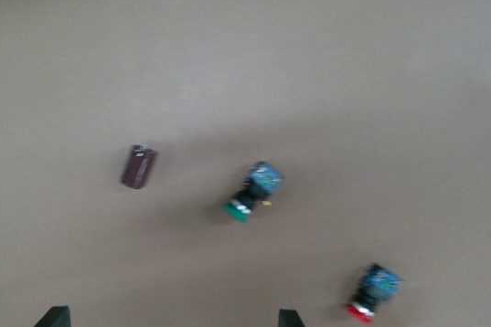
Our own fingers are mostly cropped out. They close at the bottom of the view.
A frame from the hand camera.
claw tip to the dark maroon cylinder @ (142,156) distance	30 cm.
